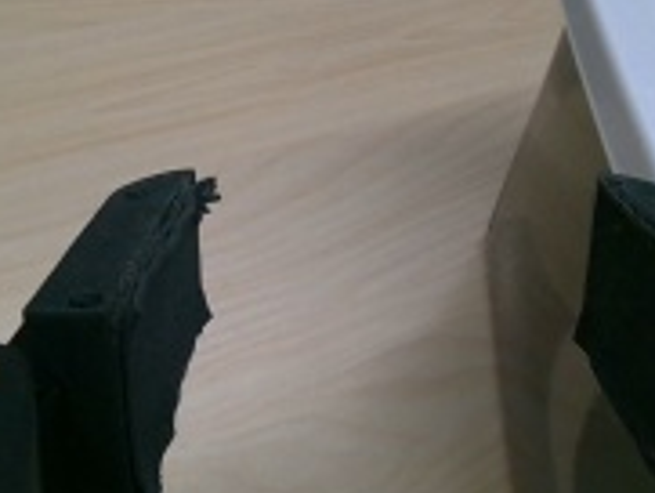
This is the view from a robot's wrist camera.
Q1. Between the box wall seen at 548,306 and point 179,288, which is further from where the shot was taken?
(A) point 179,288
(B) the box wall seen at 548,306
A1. (B) the box wall seen at 548,306

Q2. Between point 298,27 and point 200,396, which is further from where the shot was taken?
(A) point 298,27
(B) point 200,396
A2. (A) point 298,27

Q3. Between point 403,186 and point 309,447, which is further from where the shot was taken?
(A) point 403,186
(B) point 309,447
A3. (A) point 403,186

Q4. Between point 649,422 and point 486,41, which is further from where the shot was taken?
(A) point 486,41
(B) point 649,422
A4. (A) point 486,41

